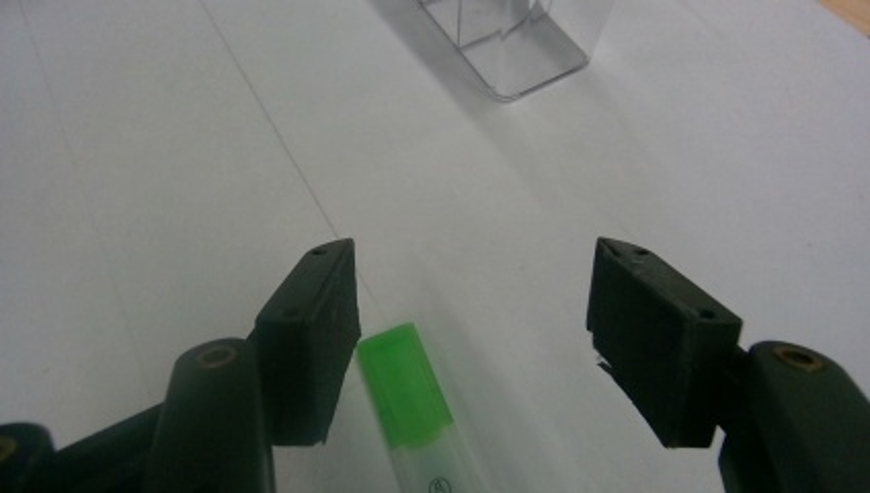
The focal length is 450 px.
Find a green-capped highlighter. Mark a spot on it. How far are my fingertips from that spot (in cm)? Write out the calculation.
Where the fingertips would meet: at (469, 272), depth ≈ 11.2 cm
Green-capped highlighter: at (433, 467), depth ≈ 14.7 cm
Ahead = object depth - fingertip depth = 14.7 - 11.2 = 3.5 cm
Right of the fingertips ≈ -0.9 cm
Down from the fingertips ≈ 6.7 cm
Total distance = √(ahead² + right² + down²) = √(3.5² + (-0.9)² + 6.7²) = 7.6 cm
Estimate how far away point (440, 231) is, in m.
0.200
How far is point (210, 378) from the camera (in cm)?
6.2
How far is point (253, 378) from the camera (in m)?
0.062
